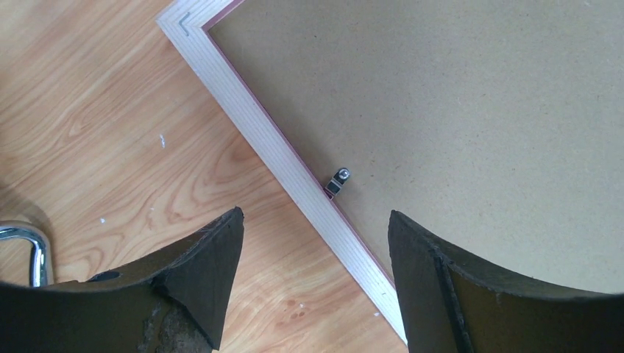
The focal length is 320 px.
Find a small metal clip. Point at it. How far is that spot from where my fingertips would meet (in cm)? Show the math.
Where the fingertips would meet: pixel (314, 216), depth ≈ 14.9 cm
Small metal clip: pixel (332, 189), depth ≈ 18.1 cm
Ahead = object depth - fingertip depth = 18.1 - 14.9 = 3.2 cm
Right of the fingertips ≈ 1.0 cm
Down from the fingertips ≈ -1.2 cm
Distance = √(ahead² + right² + down²) = √(3.2² + 1.0² + (-1.2)²) = 3.6 cm
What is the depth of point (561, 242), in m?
0.20
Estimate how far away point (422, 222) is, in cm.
19.6
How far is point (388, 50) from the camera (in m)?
0.17
